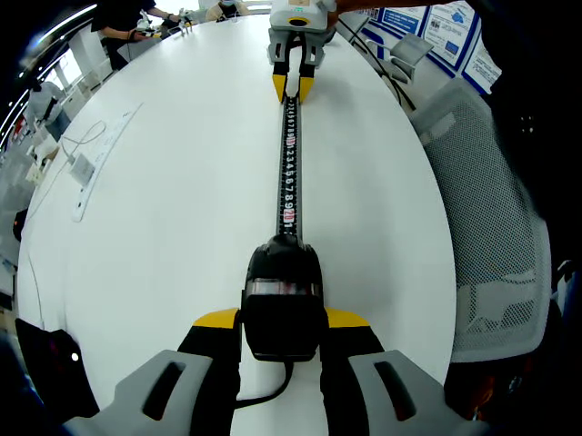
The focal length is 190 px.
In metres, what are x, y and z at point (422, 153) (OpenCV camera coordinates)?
(0.236, -0.118, 0.256)

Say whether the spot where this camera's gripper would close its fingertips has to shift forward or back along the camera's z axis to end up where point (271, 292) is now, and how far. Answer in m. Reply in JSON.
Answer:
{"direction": "back", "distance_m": 0.029}

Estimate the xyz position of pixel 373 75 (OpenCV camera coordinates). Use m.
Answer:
(0.230, -0.383, 0.359)

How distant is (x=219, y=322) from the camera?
0.278 feet

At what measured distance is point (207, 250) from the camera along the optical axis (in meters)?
0.187

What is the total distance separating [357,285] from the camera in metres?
0.180

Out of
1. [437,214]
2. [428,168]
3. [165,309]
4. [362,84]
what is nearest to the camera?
[165,309]

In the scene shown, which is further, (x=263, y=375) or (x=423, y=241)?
(x=423, y=241)

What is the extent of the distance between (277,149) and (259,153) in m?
0.024

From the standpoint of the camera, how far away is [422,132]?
0.921 ft

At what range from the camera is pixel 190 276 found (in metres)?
0.176

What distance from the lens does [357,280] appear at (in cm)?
18.2

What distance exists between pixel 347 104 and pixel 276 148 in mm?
178

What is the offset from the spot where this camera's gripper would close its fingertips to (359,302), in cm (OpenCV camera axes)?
(7.2, 2.6, 5.8)

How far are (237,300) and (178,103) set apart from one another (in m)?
0.375

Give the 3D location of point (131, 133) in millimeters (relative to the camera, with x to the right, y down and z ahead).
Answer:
(-308, -174, 259)

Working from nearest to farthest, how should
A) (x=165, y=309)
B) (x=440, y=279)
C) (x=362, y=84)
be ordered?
(x=165, y=309) < (x=440, y=279) < (x=362, y=84)

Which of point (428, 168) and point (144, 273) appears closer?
point (144, 273)

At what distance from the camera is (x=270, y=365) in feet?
0.478

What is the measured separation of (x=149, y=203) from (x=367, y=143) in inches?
12.51

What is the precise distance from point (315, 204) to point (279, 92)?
190mm

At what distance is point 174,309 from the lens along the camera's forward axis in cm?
16.2

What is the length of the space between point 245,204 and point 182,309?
0.438ft

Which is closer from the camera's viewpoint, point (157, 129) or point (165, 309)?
point (165, 309)

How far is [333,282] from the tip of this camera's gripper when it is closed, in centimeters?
7.9

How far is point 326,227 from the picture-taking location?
0.660 ft

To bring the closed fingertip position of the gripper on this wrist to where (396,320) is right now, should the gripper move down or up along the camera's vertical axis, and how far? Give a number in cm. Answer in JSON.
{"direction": "down", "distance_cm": 5.2}
